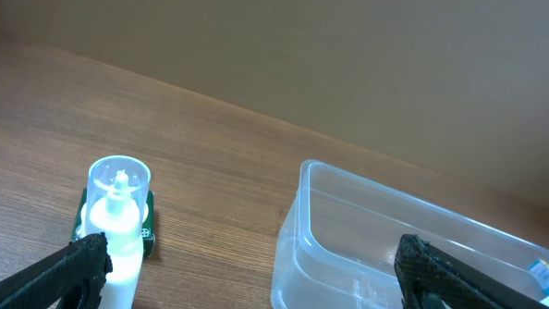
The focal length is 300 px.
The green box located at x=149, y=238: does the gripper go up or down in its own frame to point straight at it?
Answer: down
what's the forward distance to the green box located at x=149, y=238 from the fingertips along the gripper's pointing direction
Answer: 12.6 centimeters
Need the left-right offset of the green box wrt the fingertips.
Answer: left by 9.0 centimeters
